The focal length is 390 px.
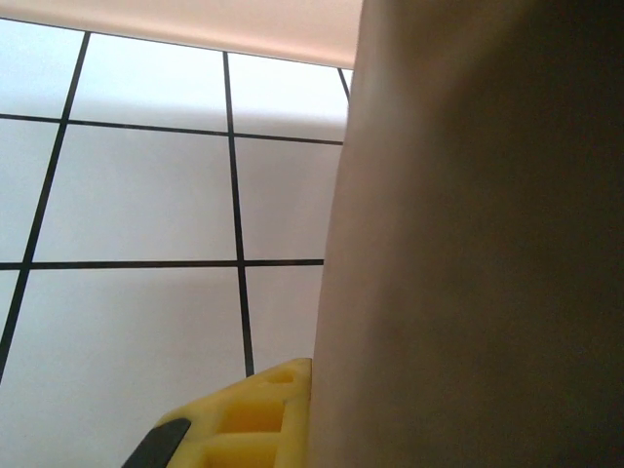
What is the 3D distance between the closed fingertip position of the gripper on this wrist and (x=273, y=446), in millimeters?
37

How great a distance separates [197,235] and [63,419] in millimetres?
101

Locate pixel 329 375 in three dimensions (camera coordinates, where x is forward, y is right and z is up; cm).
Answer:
(6.8, 0.3, -2.5)

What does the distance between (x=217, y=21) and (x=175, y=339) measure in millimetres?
271

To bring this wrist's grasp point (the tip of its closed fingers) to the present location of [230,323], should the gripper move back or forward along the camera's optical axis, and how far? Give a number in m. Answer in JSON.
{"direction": "forward", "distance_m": 0.094}

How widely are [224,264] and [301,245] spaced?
0.152 feet

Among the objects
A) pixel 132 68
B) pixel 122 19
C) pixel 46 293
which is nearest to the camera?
pixel 46 293

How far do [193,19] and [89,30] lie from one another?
8.0cm

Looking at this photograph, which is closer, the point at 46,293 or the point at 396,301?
the point at 396,301

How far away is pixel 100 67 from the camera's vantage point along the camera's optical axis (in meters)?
0.266

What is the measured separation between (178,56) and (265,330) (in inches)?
8.92

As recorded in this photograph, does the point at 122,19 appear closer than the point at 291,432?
No

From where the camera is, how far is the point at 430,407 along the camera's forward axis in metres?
0.049

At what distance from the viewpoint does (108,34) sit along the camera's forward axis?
0.951 feet

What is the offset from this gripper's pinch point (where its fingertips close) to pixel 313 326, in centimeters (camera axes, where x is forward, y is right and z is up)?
(10.4, 0.0, -1.2)

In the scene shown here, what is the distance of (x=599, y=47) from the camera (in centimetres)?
3.9

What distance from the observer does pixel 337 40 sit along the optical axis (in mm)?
351

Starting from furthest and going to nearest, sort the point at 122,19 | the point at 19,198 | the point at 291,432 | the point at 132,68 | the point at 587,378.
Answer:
the point at 122,19 > the point at 132,68 > the point at 19,198 > the point at 291,432 > the point at 587,378

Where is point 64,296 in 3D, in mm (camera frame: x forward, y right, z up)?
(175, -112, -28)

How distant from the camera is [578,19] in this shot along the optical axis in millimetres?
40

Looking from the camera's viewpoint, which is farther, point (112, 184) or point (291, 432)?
point (112, 184)

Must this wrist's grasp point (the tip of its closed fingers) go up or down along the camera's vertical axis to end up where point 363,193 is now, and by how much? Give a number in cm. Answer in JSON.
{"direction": "up", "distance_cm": 4.1}

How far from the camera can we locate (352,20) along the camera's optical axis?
34.2 cm

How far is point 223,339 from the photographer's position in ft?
0.600

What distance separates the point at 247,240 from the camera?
21.7 centimetres

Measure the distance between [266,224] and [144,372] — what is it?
0.101 meters

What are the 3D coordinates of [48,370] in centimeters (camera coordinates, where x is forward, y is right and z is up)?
(15.7, -10.8, -5.5)
